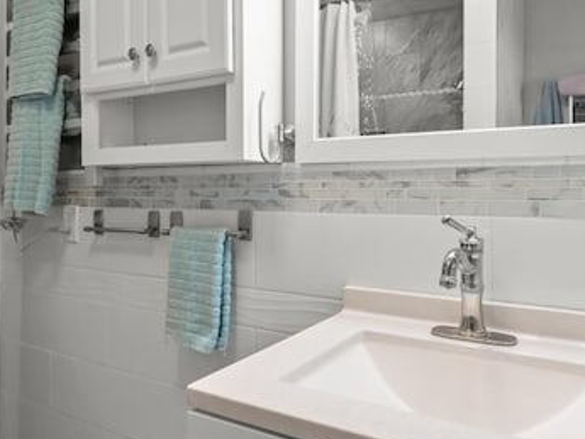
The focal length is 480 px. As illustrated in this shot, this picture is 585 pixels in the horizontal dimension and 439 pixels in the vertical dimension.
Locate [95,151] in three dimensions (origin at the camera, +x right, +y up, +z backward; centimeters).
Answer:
(-56, 21, -150)

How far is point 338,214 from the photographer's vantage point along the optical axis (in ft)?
3.77

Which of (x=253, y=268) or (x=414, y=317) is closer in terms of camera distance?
(x=414, y=317)

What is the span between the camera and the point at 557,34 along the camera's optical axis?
82 centimetres

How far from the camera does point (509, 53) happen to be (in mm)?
873

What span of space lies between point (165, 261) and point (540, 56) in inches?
45.8

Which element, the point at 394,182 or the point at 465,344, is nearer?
the point at 465,344

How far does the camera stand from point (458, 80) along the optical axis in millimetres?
938

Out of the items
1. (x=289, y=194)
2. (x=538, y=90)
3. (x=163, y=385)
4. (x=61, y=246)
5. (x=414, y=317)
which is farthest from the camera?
(x=61, y=246)

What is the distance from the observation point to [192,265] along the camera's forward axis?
4.34ft

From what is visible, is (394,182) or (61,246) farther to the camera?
(61,246)

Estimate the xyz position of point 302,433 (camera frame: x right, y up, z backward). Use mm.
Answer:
(19, -262, -629)

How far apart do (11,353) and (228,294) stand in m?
1.23

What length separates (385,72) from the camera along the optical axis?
3.44 ft

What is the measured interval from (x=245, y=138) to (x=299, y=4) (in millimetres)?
359

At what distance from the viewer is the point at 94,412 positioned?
176 cm

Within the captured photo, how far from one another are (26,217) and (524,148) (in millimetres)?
1805

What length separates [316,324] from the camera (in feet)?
3.65

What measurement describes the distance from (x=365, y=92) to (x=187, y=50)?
466mm

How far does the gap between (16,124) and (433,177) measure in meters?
1.45

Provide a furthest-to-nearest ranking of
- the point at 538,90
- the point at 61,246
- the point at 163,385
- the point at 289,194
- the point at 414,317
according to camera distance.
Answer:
the point at 61,246 → the point at 163,385 → the point at 289,194 → the point at 414,317 → the point at 538,90

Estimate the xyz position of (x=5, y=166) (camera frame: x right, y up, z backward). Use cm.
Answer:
(-105, 21, -199)

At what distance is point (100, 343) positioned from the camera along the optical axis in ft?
5.66
